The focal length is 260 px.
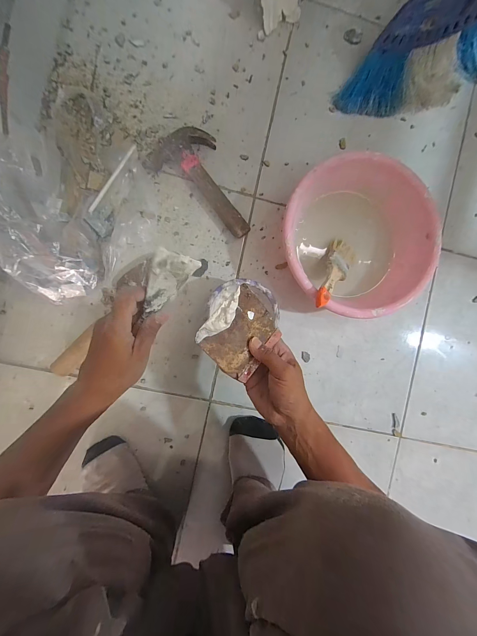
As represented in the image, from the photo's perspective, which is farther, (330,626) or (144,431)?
(144,431)

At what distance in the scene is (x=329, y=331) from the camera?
0.52 metres

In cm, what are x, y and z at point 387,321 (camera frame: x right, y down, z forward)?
(30.7, 0.8, 52.6)

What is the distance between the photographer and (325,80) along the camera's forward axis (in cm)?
50.3

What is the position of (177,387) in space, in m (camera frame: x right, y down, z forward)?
(-0.116, 0.131, 0.486)

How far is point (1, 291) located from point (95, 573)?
1.563 ft

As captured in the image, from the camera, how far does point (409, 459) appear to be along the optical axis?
0.54 m

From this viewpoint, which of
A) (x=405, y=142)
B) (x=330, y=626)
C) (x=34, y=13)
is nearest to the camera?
(x=330, y=626)

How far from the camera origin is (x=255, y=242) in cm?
50.0

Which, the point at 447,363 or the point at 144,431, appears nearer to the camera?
the point at 144,431

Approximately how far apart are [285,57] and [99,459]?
822mm

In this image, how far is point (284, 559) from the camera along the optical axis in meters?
0.17

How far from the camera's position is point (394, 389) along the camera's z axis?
0.53 metres

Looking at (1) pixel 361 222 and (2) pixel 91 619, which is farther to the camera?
(1) pixel 361 222

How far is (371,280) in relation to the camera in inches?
20.19

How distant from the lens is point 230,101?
0.49 meters

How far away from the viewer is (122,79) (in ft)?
1.53

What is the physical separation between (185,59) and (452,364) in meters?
0.81

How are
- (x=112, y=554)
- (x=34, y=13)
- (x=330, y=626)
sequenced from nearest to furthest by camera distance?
(x=330, y=626) → (x=112, y=554) → (x=34, y=13)

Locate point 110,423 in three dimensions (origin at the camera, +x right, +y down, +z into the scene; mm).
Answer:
(-234, 194, 470)

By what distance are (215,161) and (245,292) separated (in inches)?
11.91

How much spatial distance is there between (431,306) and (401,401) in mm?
208

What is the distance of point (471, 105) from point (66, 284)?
87.7cm
